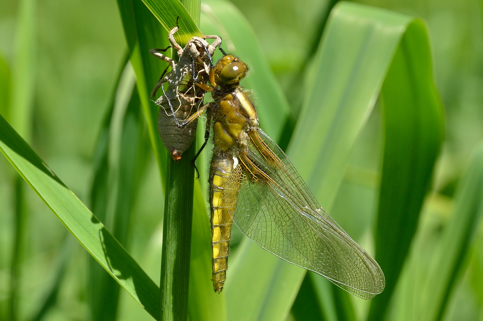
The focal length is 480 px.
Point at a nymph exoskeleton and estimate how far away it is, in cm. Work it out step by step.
Position in the image: (183, 90)
Endpoints: (173, 158), (193, 37)
Span in the image = sqrt((193 - 173)^2 + (158 - 37)^2) = 123 px
Physical span: about 2.0 cm
Depth = focal length * physical span / span in the image = 480 * 2.0 / 123 = 7.8 cm
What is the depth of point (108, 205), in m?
0.115
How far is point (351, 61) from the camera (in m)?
0.101
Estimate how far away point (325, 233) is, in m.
0.103
